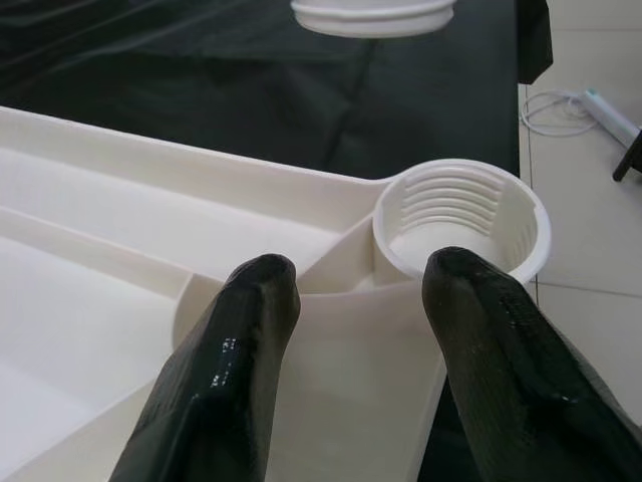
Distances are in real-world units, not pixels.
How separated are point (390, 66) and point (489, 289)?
0.26 m

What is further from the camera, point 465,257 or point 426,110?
point 426,110

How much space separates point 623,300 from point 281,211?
37.15 inches

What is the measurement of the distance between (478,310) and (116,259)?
15.6 cm

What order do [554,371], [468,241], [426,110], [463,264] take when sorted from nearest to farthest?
[554,371] < [463,264] < [468,241] < [426,110]

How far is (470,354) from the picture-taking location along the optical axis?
0.08m

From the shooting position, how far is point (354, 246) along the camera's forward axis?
150 mm

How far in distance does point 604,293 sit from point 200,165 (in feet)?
3.13

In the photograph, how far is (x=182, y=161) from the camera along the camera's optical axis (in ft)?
0.64

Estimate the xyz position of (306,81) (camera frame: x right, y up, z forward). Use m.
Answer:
(-0.012, 0.112, 0.286)

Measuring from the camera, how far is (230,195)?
0.19 meters

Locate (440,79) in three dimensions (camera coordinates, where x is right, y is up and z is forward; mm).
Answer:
(80, 109, 275)

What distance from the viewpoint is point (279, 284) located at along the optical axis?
90mm

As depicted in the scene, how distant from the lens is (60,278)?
0.18m

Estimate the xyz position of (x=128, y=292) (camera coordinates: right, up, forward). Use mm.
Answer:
(-82, -22, 173)

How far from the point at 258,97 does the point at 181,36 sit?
14.0 centimetres

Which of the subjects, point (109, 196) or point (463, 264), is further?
point (109, 196)

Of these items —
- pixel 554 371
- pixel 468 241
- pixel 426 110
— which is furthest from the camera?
pixel 426 110

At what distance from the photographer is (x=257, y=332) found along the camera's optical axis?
68mm

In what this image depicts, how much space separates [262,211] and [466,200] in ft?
0.29

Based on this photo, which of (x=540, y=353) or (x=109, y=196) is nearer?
(x=540, y=353)

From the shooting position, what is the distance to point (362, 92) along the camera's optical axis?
0.28 m

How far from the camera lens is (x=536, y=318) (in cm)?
6.7
